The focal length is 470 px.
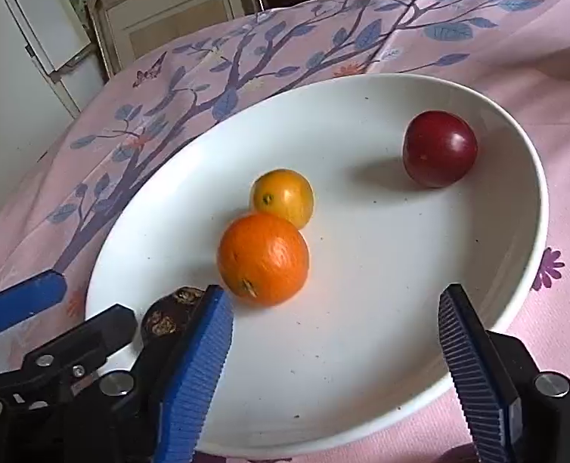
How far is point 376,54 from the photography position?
1.251 ft

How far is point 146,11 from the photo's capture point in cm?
126.1

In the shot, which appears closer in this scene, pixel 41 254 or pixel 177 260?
pixel 177 260

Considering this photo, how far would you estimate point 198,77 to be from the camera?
51.1cm

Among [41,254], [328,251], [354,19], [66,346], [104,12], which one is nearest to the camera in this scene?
[66,346]

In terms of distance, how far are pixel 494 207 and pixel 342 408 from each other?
0.391 feet

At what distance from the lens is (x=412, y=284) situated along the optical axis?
0.692 ft

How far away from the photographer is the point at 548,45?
29.4cm

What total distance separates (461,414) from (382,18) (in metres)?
0.379

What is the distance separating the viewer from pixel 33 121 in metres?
1.305

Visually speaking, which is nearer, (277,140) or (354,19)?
(277,140)

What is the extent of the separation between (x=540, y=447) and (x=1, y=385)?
0.526 ft

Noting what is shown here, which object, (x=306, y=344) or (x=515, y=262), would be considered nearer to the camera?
(x=515, y=262)

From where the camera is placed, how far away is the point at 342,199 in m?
0.271

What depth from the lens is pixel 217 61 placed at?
0.525m

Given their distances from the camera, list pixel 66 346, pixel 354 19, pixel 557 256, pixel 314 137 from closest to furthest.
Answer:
pixel 66 346
pixel 557 256
pixel 314 137
pixel 354 19

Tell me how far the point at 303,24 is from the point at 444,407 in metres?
0.442

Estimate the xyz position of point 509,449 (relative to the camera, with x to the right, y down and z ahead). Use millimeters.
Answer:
(37, 39, 67)

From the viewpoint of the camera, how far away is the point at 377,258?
0.230 meters

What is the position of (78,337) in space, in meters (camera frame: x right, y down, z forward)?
(-0.083, 0.044, 0.171)

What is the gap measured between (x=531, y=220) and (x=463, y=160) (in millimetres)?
60

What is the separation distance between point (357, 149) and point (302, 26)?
26.1 cm

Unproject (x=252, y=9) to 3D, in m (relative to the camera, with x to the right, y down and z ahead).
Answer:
(-0.098, -0.580, 1.127)
